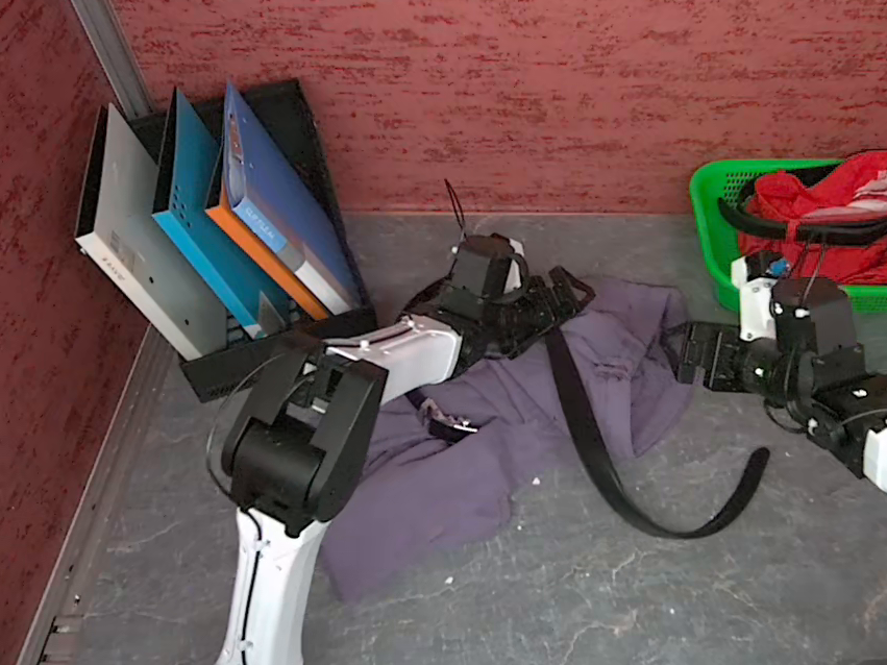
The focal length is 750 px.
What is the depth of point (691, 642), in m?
0.826
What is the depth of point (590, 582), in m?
0.867
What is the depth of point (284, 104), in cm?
103.3
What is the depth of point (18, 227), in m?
0.850
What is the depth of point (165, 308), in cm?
90.5
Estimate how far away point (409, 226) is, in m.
1.221
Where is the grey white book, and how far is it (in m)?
(119, 232), 0.835 m
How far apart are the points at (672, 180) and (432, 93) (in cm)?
40.6
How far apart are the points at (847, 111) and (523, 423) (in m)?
0.659
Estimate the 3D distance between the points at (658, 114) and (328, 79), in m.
0.478
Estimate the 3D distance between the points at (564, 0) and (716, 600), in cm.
75.1
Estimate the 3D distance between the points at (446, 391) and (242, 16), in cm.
56.1
